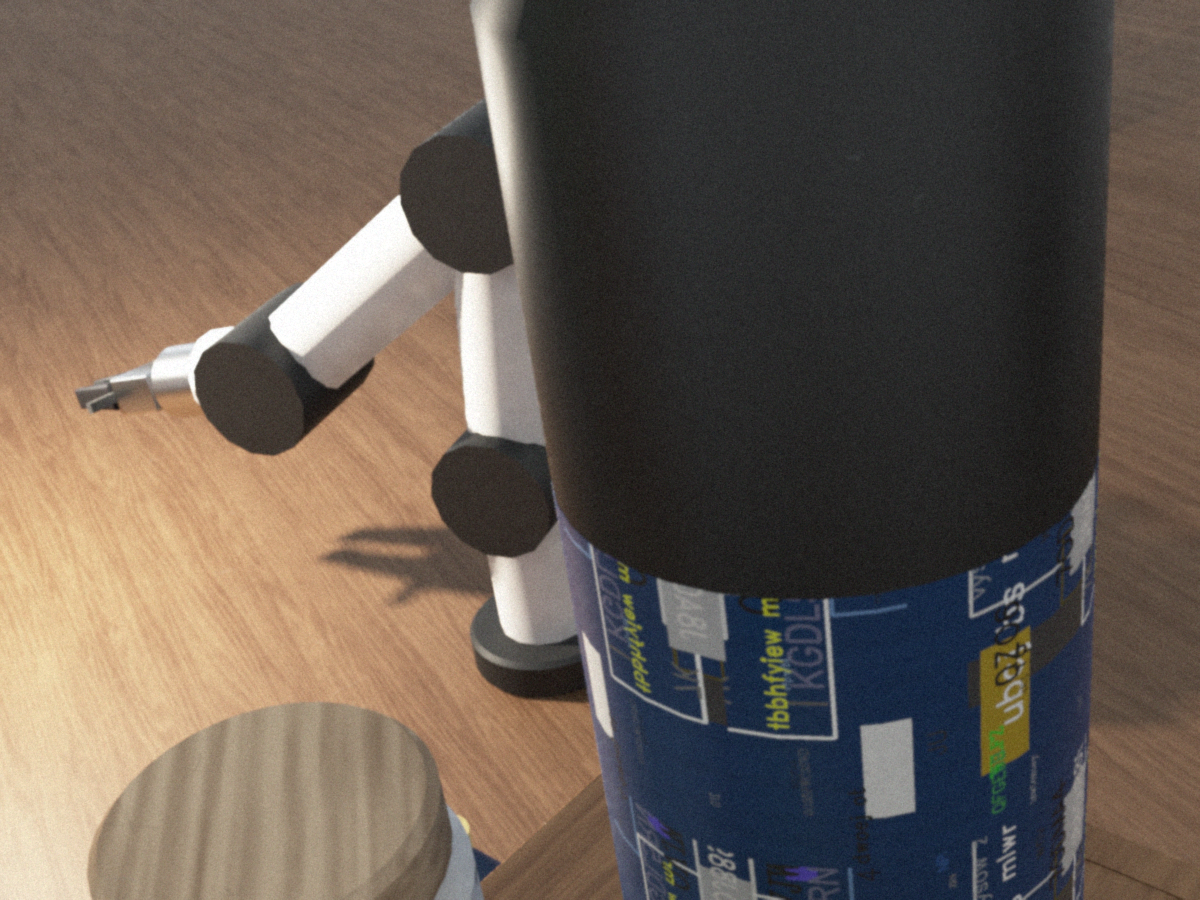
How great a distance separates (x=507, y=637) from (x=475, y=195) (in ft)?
1.31

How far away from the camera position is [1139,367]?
1.57 metres

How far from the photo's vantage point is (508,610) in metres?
1.23

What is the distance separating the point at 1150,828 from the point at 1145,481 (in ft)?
1.47

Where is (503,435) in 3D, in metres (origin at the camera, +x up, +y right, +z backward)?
(0.011, -0.072, -1.132)

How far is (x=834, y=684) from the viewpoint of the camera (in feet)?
0.71

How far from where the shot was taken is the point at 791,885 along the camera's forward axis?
0.787ft

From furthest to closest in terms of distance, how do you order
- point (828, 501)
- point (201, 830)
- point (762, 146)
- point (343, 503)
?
point (343, 503) → point (201, 830) → point (828, 501) → point (762, 146)

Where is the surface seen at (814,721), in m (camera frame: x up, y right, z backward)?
(-0.040, 0.031, -0.222)

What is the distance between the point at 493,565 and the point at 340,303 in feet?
0.81

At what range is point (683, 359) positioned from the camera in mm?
197

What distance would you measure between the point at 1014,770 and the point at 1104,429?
1310mm

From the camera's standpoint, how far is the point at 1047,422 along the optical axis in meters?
0.21

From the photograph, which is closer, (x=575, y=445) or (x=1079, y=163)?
(x=1079, y=163)

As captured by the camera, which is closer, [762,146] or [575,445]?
[762,146]

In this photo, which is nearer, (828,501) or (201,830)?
(828,501)

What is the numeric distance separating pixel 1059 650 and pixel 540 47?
121 millimetres

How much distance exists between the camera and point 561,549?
3.921 ft

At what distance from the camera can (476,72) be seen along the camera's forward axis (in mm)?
2901

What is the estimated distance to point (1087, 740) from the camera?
260 mm

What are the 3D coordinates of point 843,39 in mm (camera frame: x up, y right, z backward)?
(47, 28, -172)

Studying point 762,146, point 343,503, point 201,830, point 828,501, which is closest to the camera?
point 762,146

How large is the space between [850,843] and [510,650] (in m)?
1.01
